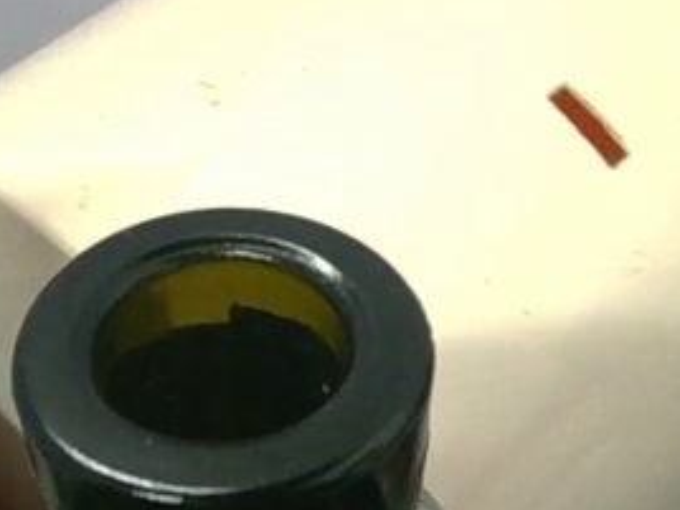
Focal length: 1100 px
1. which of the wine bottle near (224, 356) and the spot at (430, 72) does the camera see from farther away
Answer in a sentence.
The spot at (430, 72) is the farther one.
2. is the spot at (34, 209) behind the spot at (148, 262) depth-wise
Yes
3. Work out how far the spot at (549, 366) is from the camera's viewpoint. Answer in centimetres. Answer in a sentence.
I'd estimate 23.7 centimetres.
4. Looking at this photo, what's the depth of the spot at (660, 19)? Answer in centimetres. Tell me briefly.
27.1 centimetres.
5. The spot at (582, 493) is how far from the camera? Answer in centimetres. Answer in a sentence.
It's roughly 24.5 centimetres from the lens.
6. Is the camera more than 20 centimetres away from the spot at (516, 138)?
Yes
